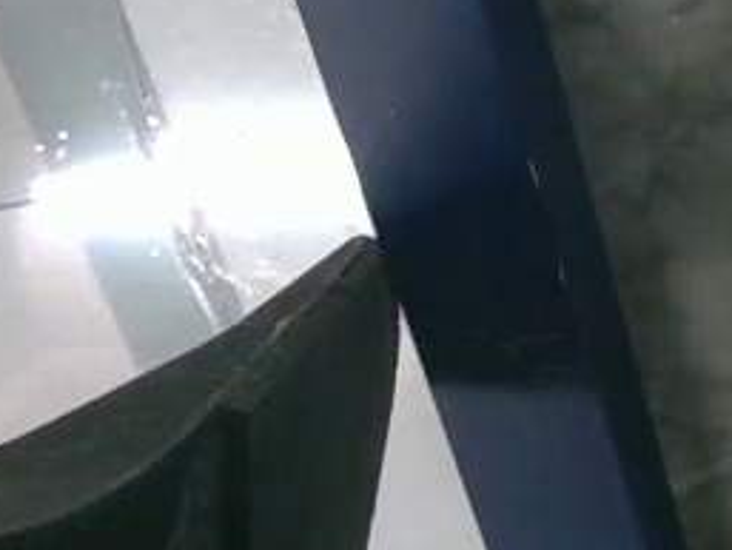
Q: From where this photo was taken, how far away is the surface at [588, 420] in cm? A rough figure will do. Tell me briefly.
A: The camera is 15 cm from the surface at [588, 420].
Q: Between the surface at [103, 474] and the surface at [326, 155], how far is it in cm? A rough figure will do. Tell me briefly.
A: My estimate is 8 cm.
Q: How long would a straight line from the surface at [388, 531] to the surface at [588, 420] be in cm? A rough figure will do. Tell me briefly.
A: It's about 5 cm.
